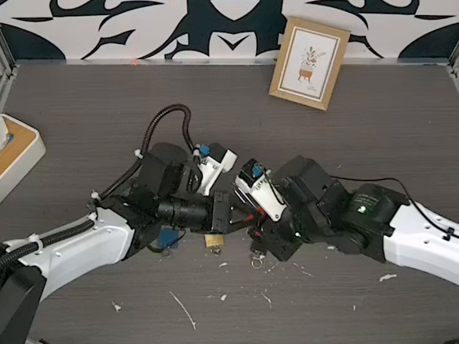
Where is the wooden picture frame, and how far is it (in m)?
(310, 61), 1.116 m
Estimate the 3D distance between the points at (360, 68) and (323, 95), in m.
0.21
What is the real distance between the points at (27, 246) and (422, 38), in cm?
109.6
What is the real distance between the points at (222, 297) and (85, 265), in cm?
37.6
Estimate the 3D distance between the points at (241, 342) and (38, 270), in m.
0.48
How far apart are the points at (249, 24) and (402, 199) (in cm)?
70.1
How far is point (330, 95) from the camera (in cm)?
112.3
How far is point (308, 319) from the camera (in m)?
0.85
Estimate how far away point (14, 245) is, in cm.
49.0
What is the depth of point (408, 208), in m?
0.55
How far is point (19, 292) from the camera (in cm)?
44.1
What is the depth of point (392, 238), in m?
0.53
